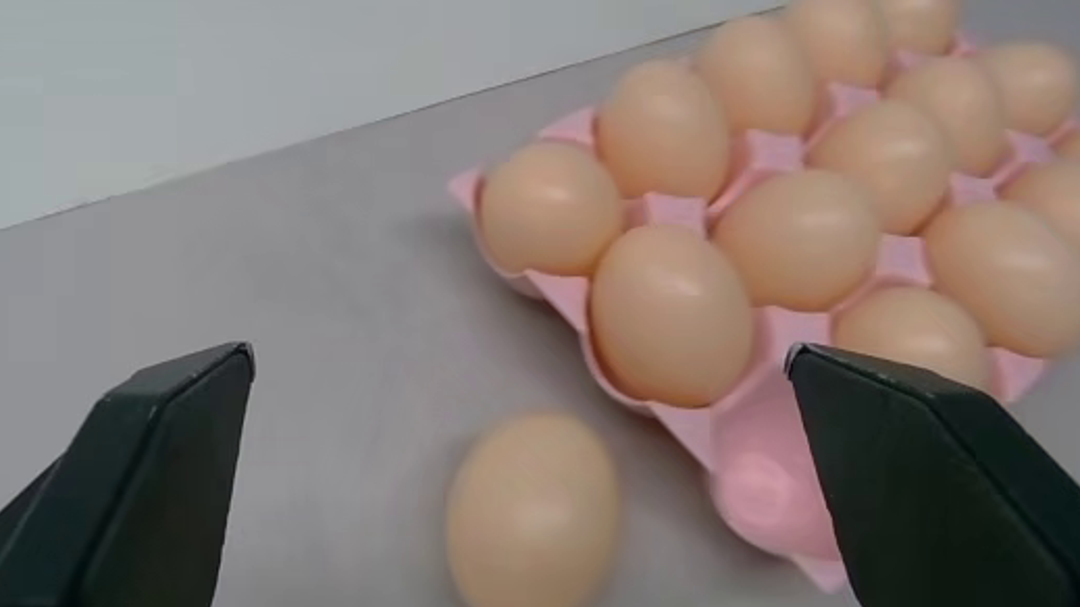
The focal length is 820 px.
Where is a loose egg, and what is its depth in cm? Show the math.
Location: (531, 520)
Endpoints: (446, 522), (621, 522)
Apparent size = 621 − 446 = 175 px
Physical size ≈ 3.7 cm
Distance from the camera = focal length × physical size ÷ apparent size = 820 × 3.7 ÷ 175 = 17.3 cm
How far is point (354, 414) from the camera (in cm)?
20.2
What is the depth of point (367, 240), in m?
0.23
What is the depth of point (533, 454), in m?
0.17
